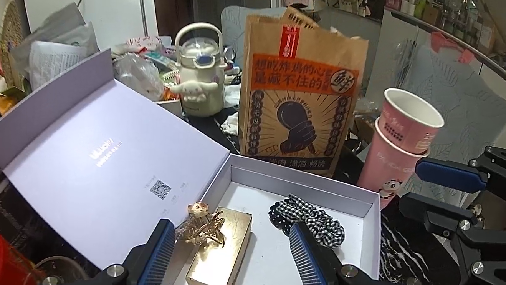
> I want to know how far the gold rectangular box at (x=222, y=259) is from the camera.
About 237 mm
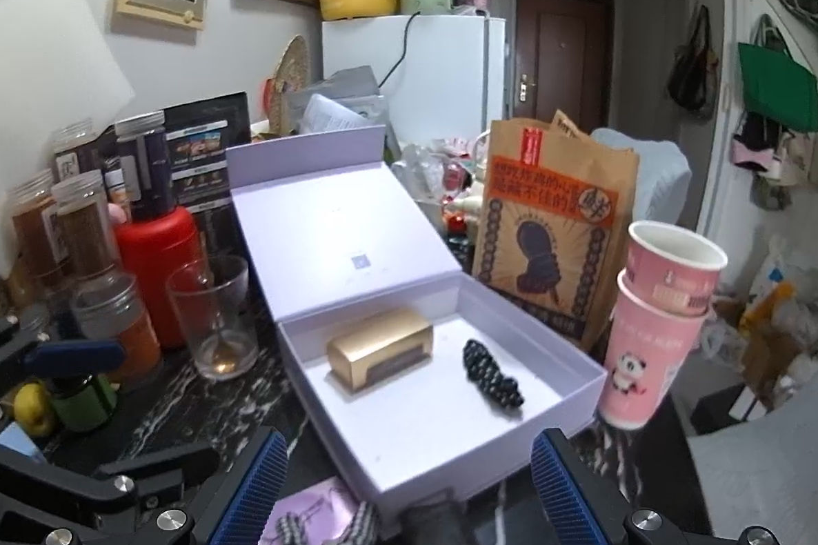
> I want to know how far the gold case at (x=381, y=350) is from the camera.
About 401 mm
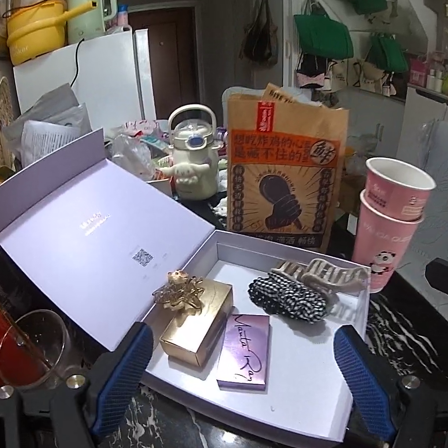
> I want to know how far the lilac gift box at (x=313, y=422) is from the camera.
About 227 mm
